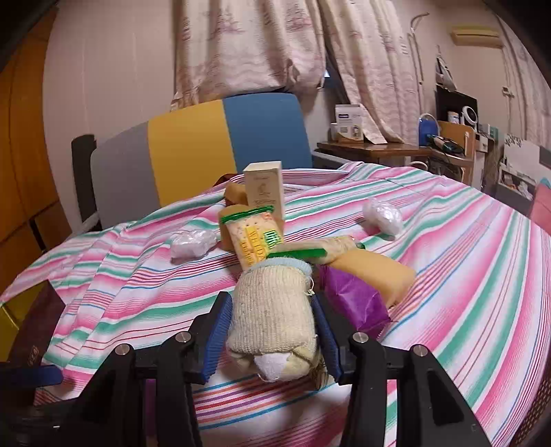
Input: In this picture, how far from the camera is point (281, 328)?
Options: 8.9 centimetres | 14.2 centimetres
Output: 8.9 centimetres
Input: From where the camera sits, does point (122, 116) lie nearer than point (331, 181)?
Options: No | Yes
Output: No
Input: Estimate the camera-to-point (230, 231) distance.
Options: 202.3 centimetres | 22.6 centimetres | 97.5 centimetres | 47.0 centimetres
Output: 22.6 centimetres
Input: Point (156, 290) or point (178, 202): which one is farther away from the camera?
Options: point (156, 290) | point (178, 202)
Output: point (178, 202)
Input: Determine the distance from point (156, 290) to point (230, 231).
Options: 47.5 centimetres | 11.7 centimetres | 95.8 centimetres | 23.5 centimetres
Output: 11.7 centimetres
